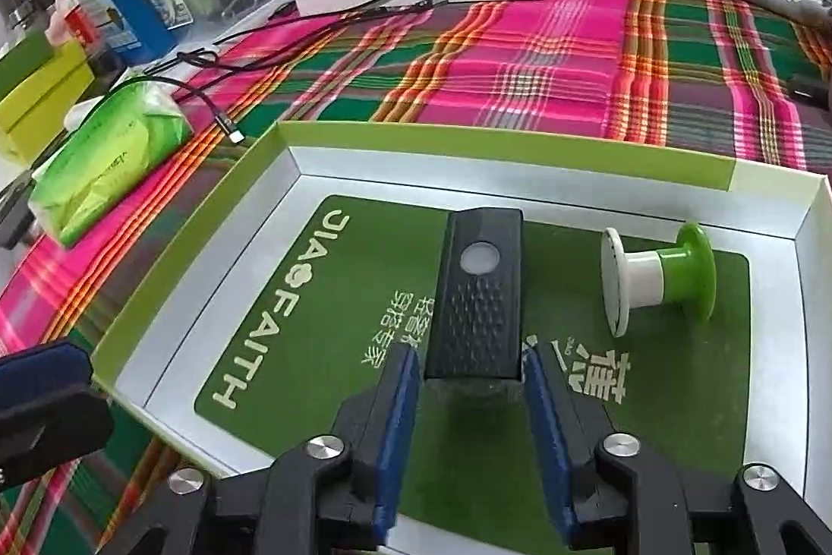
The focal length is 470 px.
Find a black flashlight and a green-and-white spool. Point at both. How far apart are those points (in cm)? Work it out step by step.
Black flashlight: pixel (477, 312), depth ≈ 13.4 cm
Green-and-white spool: pixel (657, 282), depth ≈ 12.8 cm
Difference across the image ≈ 5.3 cm
Depth difference = 13.4 - 12.8 = 0.6 cm
Straight-line distance = √(difference across the image² + depth difference²) = √(5.3² + 0.6²) = 5.3 cm
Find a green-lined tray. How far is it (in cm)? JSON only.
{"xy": [809, 308], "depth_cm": 13.0}
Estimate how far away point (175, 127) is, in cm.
27.5
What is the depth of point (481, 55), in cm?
28.2
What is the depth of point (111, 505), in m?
0.123
